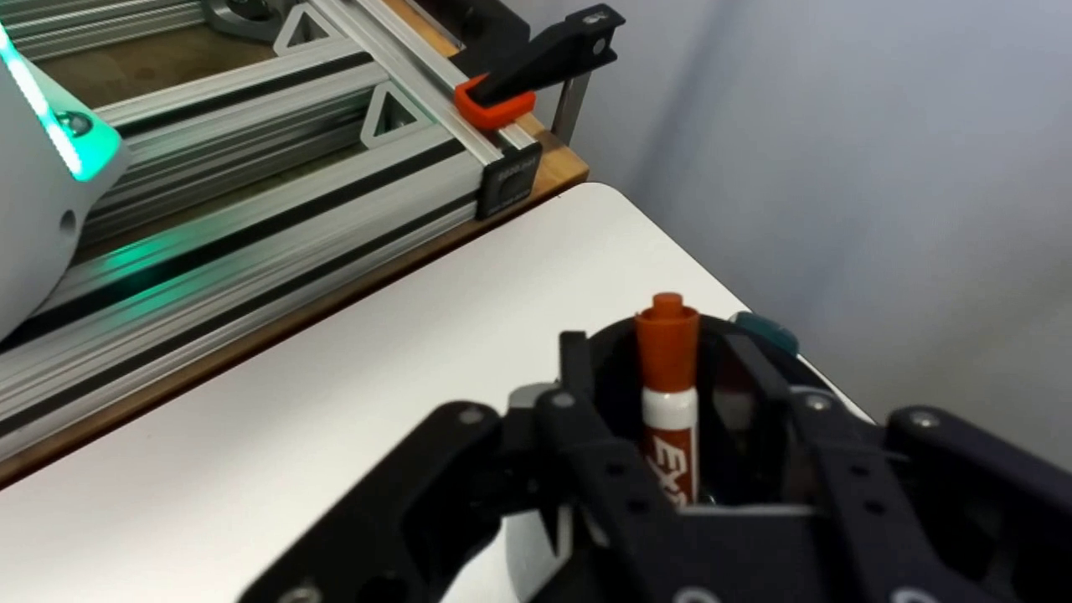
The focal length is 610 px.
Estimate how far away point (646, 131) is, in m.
1.085
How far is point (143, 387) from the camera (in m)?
0.235
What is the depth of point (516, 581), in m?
0.222
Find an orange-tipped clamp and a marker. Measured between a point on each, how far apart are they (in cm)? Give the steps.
Orange-tipped clamp: at (497, 115), depth ≈ 30.1 cm
Marker: at (667, 323), depth ≈ 17.2 cm
Offset in the image plane ≈ 11.3 cm
Depth offset = 30.1 − 17.2 = 12.9 cm
Straight-line distance = √(offset in the image plane² + depth offset²) = √(11.3² + 12.9²) = 17.1 cm
